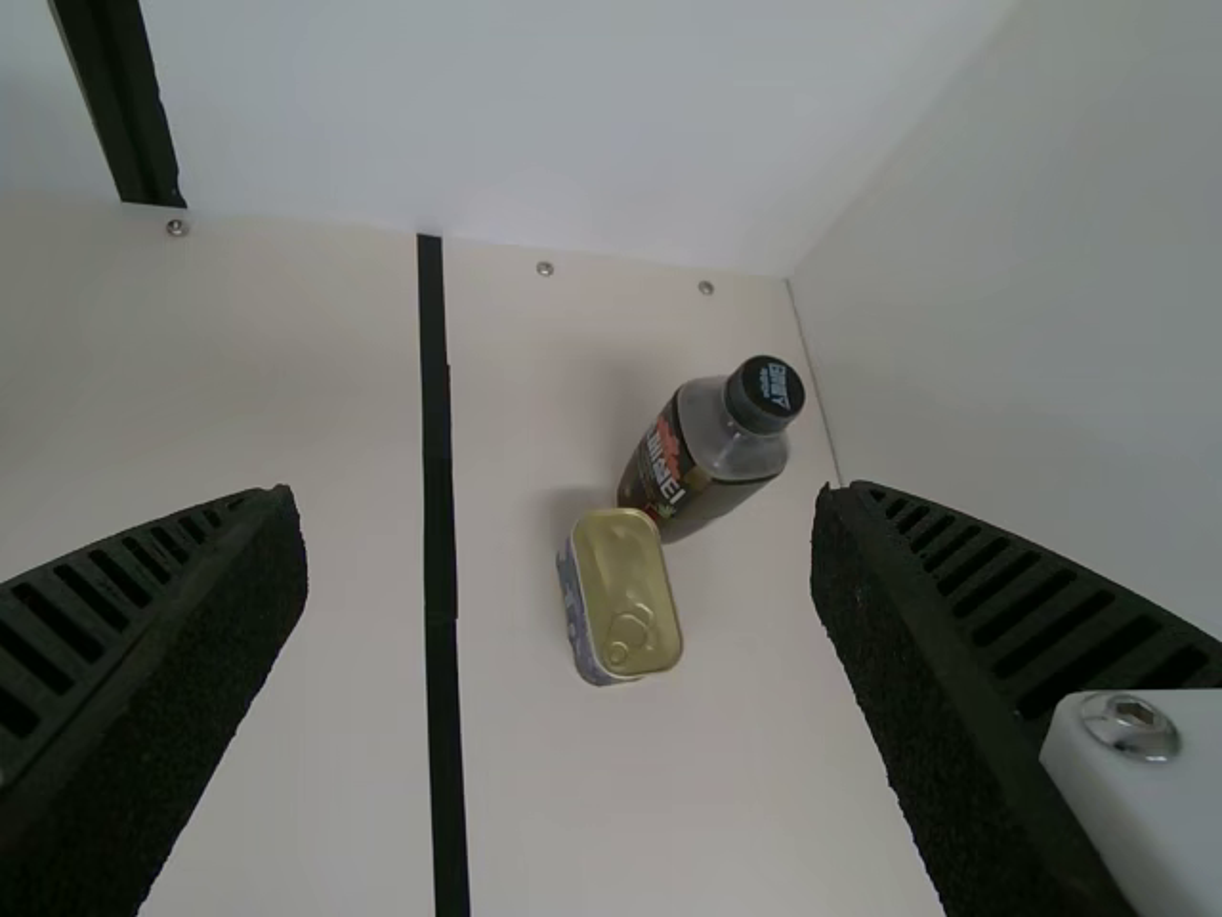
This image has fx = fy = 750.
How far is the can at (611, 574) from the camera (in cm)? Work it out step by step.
Physical size ~ 10.0 cm
Edges: (597, 511), (635, 679)
Apparent size = sqrt((635 - 597)**2 + (679 - 511)**2) = 172 px
Depth = focal length * physical size / apparent size = 750 * 10.0 / 172 = 43.6 cm
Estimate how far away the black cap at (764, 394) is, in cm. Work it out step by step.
Physical size ~ 3.7 cm
Edges: (738, 369), (790, 420)
Apparent size = sqrt((790 - 738)**2 + (420 - 369)**2) = 73 px
Depth = focal length * physical size / apparent size = 750 * 3.7 / 73 = 38.0 cm
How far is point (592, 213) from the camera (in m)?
0.57
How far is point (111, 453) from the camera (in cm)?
42.8
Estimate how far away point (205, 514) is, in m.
0.10
